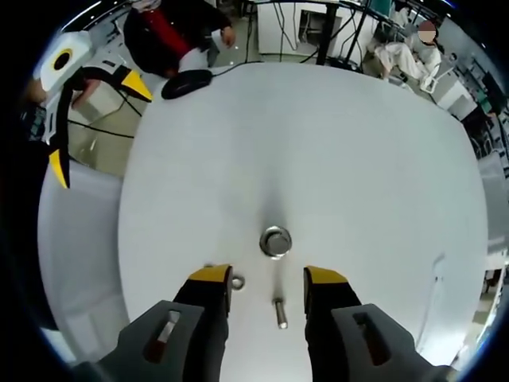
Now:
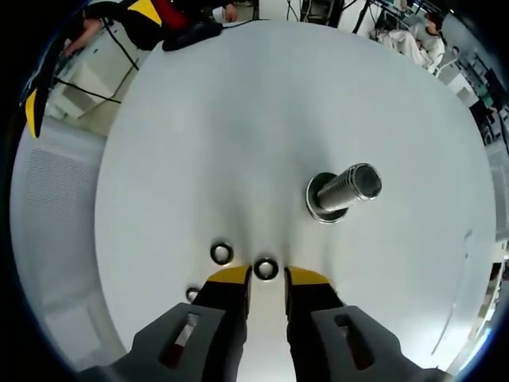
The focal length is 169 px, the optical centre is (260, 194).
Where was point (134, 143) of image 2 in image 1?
[147, 189]
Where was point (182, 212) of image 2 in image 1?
[184, 244]
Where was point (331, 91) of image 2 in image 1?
[294, 148]
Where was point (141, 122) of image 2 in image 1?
[150, 172]
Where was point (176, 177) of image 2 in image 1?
[179, 221]
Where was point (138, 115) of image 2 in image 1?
[147, 165]
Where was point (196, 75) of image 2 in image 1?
[189, 133]
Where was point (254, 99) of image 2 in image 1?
[232, 162]
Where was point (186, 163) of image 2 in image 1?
[185, 211]
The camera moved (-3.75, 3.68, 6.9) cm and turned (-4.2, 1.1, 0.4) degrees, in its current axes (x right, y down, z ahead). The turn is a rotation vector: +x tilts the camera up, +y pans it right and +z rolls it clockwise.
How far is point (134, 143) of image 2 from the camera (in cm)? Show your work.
Same point in image 1: (147, 189)
Lens distortion: too large to triangulate
Depth by eye ≈ 14.8 cm
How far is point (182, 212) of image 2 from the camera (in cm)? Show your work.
Same point in image 1: (184, 244)
Lens distortion: too large to triangulate
Depth by eye ≈ 13.3 cm
